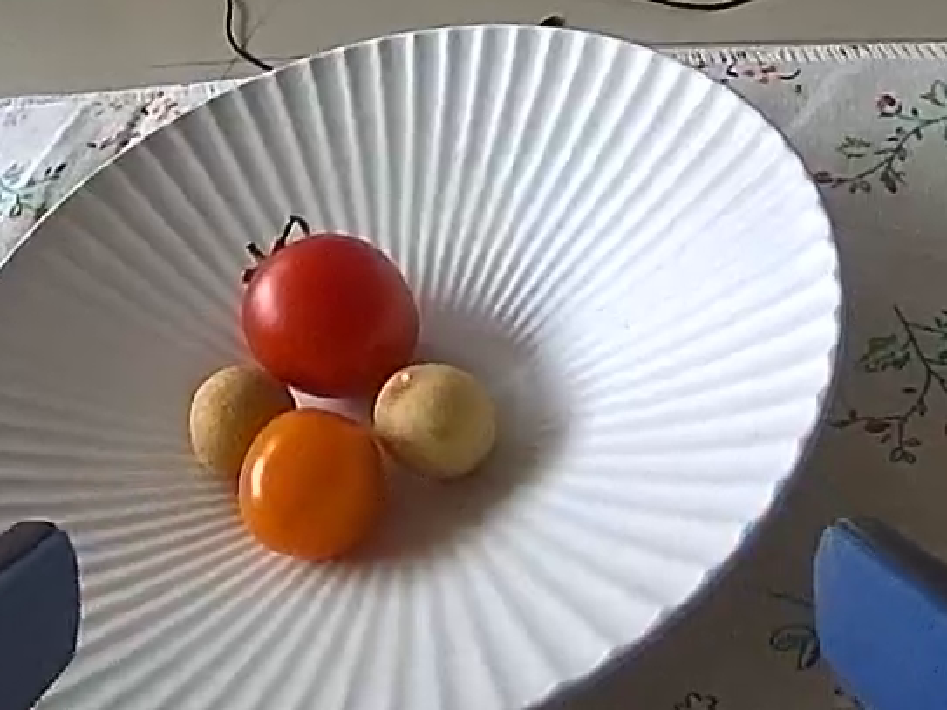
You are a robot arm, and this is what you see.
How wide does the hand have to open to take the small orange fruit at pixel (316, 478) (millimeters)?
A grasp on the small orange fruit at pixel (316, 478) requires a jaw opening of about 31mm.
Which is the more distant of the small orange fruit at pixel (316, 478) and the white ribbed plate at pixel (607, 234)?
Comparing the small orange fruit at pixel (316, 478) with the white ribbed plate at pixel (607, 234), the object at greater depth is the white ribbed plate.
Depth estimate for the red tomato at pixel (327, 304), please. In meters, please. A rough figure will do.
The red tomato at pixel (327, 304) has a depth from the camera of 0.30m.
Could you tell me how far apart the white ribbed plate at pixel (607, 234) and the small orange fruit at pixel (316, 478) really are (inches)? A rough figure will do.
The direct distance between the white ribbed plate at pixel (607, 234) and the small orange fruit at pixel (316, 478) works out to 4in.
